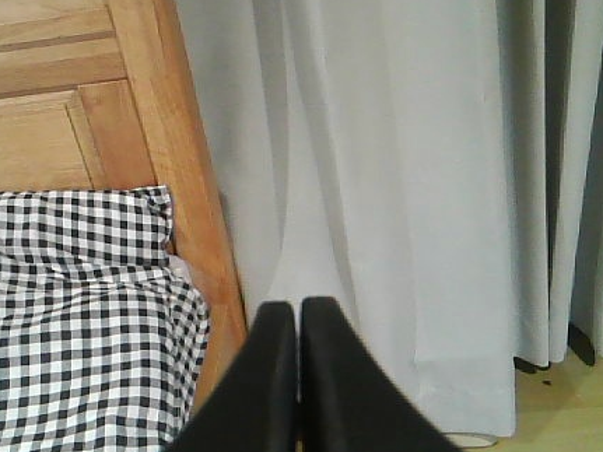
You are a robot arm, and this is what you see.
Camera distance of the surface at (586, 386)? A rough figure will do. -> 131 cm.
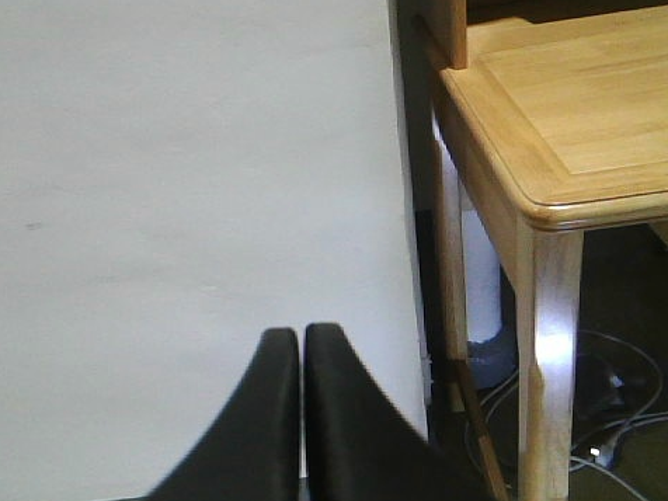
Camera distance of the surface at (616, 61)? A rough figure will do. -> 72 cm.
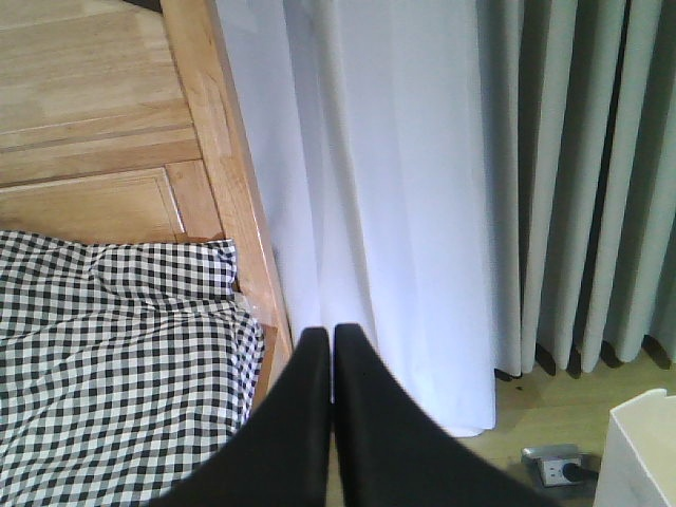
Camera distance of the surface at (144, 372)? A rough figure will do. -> 72 cm.
